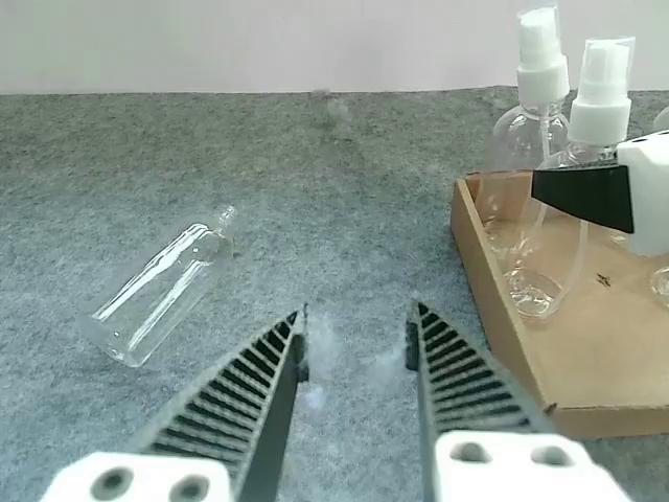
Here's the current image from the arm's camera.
Q1. Figure out the depth difference between the surface at (411,127) and the closer surface at (571,122)
In m, please. Leave out the unit.
A1. 0.195

Q2. Figure out the depth difference between the surface at (122,88) and the closer surface at (193,233)
In m, please. Leave out the unit.
A2. 0.129

Q3. Figure out the depth difference between the surface at (95,112) and the closer surface at (123,331)
In m, please. Leave out the unit.
A3. 0.159

Q4. The surface at (135,35) is how far from the camera (m)? Leave out the unit.
A4. 0.417

Q5. How far apart are the surface at (122,88) and the surface at (411,127) in real space, point to point (m)? Leave out the unit.
A5. 0.276

Q6. distance between the surface at (193,233) and the surface at (123,331) (m)? Leave out the unit.
A6. 0.080

